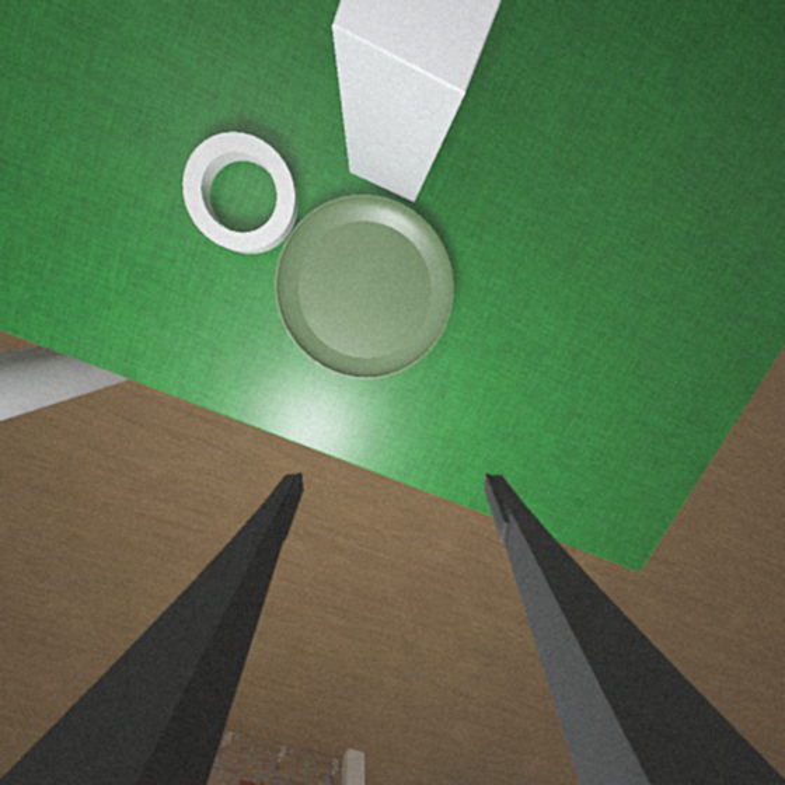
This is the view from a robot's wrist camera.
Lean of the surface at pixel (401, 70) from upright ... 1°
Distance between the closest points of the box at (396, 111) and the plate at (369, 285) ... 1 centimetre
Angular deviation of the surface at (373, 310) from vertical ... 90°
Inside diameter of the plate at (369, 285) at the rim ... 19 centimetres
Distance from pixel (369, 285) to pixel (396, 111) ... 20 centimetres
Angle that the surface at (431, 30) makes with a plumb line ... 90°
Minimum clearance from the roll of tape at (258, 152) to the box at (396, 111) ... 6 centimetres
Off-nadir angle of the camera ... 14°
